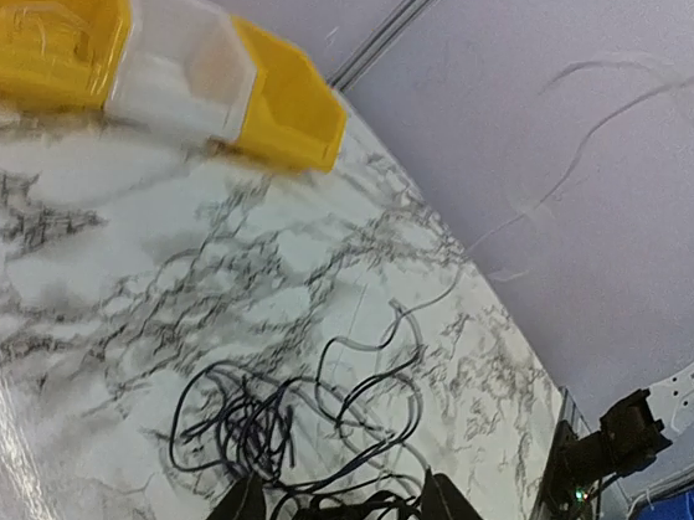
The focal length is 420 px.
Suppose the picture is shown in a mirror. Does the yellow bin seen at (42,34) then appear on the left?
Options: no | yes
no

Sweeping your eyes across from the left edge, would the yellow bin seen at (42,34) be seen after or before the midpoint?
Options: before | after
before

